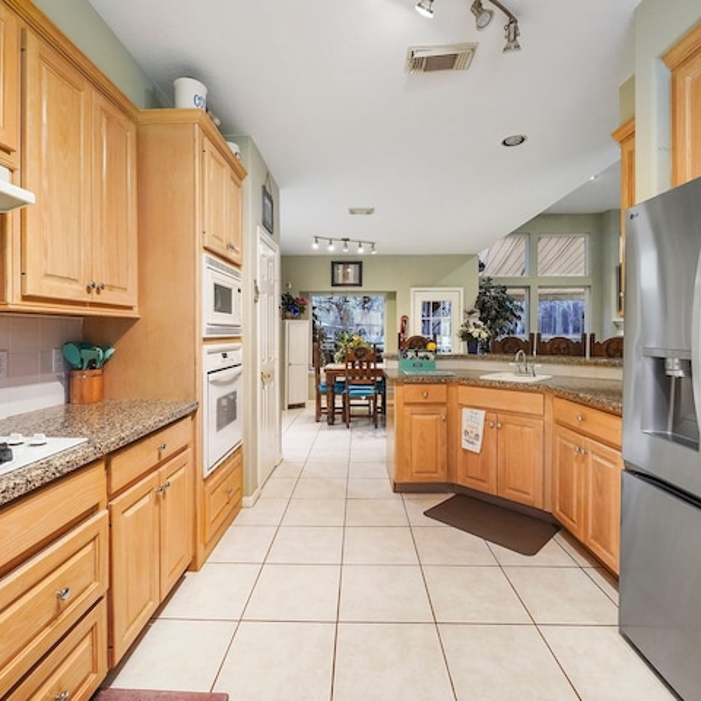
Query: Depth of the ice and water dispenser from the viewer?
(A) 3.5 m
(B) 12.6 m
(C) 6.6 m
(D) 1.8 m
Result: D
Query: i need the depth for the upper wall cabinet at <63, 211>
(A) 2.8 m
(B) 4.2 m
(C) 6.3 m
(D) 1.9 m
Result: D
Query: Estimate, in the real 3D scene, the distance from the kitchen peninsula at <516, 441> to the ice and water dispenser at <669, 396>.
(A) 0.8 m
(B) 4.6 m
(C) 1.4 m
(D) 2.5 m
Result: C
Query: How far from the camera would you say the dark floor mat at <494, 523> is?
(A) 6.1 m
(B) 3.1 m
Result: B
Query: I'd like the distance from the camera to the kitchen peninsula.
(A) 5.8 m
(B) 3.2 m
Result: B
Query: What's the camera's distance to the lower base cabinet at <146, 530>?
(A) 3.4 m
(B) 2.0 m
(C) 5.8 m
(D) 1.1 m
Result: B
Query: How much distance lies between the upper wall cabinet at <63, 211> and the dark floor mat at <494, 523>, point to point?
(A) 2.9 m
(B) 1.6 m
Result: A
